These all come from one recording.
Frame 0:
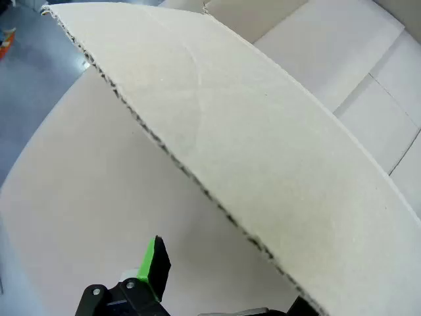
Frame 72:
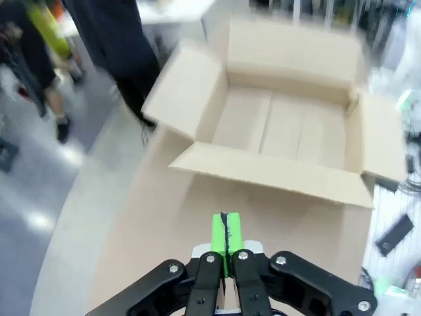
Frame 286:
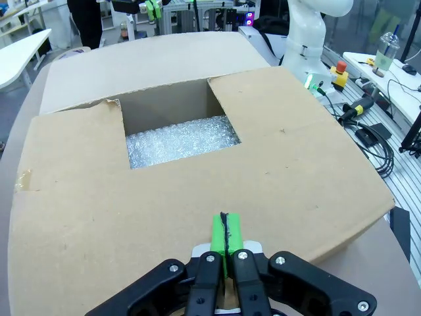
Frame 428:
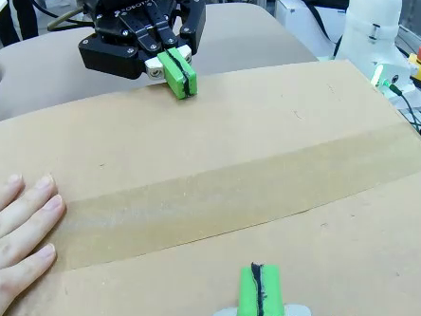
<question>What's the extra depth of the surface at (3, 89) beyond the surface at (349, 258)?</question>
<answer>Around 33.6 cm, I think.</answer>
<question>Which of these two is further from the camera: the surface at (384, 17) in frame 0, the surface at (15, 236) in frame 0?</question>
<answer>The surface at (15, 236) in frame 0 is the farther one.</answer>
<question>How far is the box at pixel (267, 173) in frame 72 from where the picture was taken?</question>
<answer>I'd estimate 37.9 cm.</answer>
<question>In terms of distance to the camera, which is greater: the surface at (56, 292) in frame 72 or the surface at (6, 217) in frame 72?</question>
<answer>My answer is the surface at (6, 217) in frame 72.</answer>
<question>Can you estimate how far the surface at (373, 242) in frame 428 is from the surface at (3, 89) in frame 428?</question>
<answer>Approximately 56.9 cm.</answer>
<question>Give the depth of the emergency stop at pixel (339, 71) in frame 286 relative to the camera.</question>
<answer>Its depth is about 73.3 cm.</answer>
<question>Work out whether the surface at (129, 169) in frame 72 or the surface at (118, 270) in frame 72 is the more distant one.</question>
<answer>The surface at (129, 169) in frame 72 is deeper.</answer>
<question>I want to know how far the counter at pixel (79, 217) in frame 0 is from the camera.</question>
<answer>Looks like 28.0 cm.</answer>
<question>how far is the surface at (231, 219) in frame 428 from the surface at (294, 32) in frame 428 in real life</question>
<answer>Roughly 188.2 cm in a straight line.</answer>
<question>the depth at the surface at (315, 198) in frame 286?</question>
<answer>The camera is 18.0 cm from the surface at (315, 198) in frame 286.</answer>
